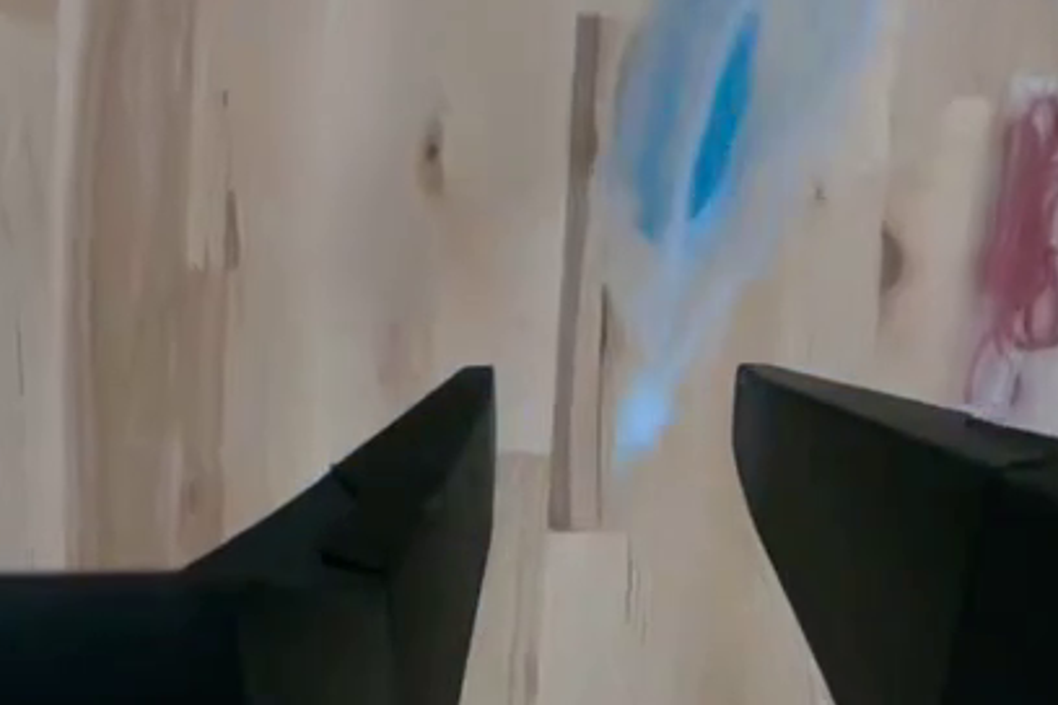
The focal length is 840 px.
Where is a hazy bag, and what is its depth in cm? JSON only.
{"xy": [755, 32], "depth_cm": 32.3}
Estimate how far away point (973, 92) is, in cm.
34.1
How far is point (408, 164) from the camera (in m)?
0.303
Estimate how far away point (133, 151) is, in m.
0.287
